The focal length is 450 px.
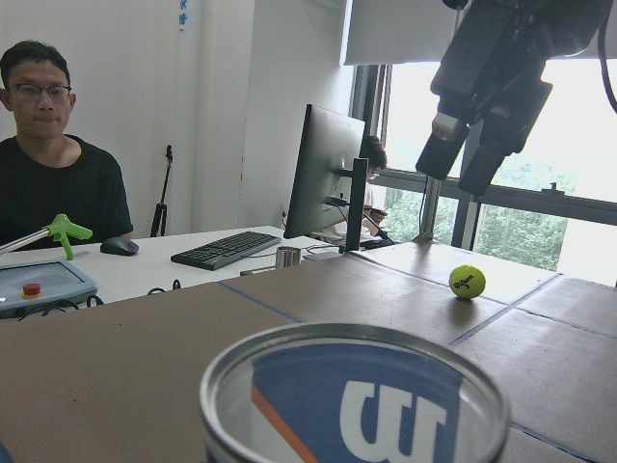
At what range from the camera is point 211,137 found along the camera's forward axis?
2583mm

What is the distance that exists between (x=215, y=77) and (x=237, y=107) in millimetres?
237

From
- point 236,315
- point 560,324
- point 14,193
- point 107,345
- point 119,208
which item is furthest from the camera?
point 119,208

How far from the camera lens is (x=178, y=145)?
2738 mm

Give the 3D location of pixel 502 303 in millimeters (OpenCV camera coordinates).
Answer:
(383, 137, 888)

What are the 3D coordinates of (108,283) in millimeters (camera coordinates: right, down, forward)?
(-464, 113, 1037)

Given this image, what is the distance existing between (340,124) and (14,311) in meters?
0.88

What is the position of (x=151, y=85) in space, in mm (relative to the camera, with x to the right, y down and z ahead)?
(-958, -907, 2734)

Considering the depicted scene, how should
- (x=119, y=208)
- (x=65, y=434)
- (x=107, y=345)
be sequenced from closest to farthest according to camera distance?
(x=65, y=434) → (x=107, y=345) → (x=119, y=208)

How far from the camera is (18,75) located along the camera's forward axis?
4.110 feet

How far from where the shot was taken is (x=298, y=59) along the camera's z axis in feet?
8.64

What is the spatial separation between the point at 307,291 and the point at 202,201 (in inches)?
78.55

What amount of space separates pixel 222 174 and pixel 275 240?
3.716ft

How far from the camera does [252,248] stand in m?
1.43

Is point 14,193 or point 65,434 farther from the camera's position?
point 14,193

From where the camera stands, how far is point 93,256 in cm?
123.6

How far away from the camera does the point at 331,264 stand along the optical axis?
102.9cm

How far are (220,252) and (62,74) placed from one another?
2.289 feet

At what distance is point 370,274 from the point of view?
984 millimetres

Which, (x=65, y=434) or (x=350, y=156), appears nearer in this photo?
(x=65, y=434)

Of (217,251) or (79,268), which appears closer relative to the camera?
(79,268)

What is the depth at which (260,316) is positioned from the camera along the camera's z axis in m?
0.69

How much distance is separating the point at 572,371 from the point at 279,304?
1.449ft
